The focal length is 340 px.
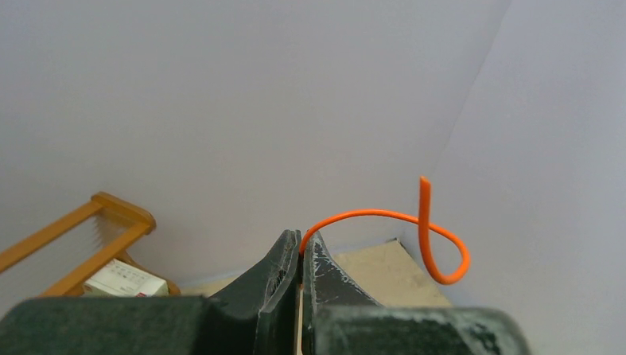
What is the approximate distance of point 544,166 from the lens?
0.675m

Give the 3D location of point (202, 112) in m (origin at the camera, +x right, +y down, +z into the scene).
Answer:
(-0.177, -0.104, 0.554)

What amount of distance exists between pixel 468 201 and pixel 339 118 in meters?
0.412

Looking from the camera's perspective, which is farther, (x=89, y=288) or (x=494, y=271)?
(x=494, y=271)

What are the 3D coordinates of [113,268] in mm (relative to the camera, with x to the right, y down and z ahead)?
(-316, 144, 545)

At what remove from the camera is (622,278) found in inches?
22.55

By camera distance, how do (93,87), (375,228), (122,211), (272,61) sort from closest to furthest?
(93,87) → (122,211) → (272,61) → (375,228)

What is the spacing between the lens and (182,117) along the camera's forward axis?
1.787 ft

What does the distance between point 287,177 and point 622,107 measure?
23.94 inches

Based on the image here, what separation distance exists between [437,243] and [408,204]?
13.3 centimetres

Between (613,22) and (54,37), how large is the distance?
0.839m

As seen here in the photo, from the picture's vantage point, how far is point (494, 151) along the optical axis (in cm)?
77.3

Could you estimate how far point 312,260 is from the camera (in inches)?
4.09

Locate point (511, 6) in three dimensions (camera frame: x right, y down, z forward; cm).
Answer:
(42.4, -36.3, 71.1)

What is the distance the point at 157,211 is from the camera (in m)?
0.627

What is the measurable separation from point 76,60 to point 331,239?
0.663 meters

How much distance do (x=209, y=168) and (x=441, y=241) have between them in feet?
2.128

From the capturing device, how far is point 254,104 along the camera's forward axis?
585mm

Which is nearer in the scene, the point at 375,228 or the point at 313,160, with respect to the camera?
the point at 313,160

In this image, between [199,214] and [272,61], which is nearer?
[272,61]

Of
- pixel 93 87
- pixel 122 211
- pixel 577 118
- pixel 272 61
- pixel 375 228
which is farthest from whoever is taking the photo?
pixel 375 228

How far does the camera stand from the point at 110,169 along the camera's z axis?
0.546 metres

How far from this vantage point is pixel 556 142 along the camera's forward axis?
0.652 m
